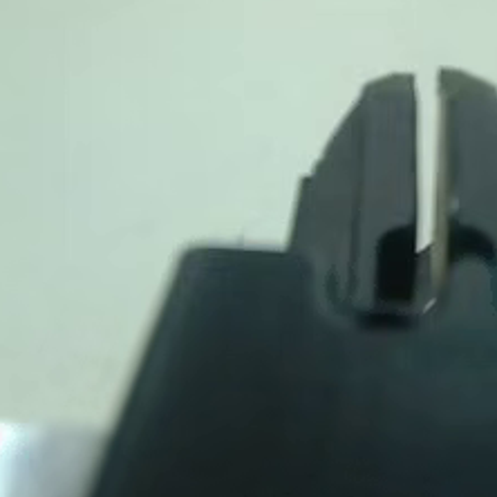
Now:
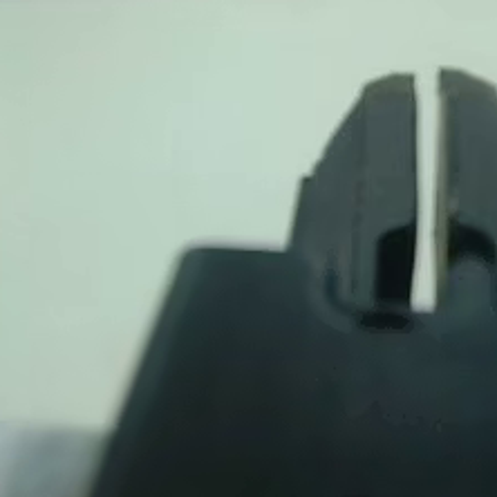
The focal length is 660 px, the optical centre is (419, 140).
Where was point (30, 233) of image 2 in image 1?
out of view
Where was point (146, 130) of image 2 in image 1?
[77, 104]
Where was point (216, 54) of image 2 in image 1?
[162, 32]
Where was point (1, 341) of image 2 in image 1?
out of view
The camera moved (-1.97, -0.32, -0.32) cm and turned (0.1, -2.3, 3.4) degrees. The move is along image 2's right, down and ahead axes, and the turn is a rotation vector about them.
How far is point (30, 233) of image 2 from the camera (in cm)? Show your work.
In image 1: out of view, so can't triangulate
Estimated depth ~ 29.4 cm
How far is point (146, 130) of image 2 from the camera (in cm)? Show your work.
In image 1: (77, 104)
Lens distortion: small
Without the rotation = (77, 104) rotated by (-0.1, 2.3, -3.4) degrees = (108, 125)
Disparity in x = 108 - 146 = -38 px
Pixels from centre = 108 - 419 = -311 px
Depth = (focal length * move right - pixels from centre * move ahead) / disparity = (660 * (-1.97) - (-311) * (-0.32)) / (-38) = (-1300.2 - 99.52) / (-38) = -1399.72 / (-38) = 36.8 cm
